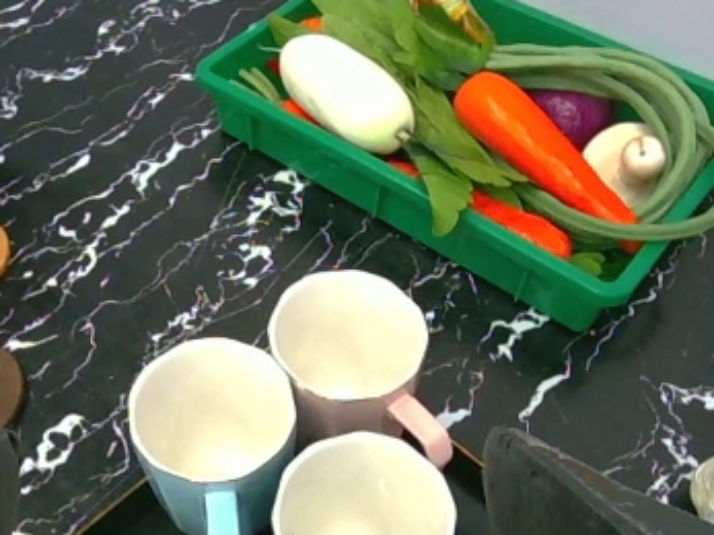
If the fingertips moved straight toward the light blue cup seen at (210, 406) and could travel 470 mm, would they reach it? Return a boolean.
True
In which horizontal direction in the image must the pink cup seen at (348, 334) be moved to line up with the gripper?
left
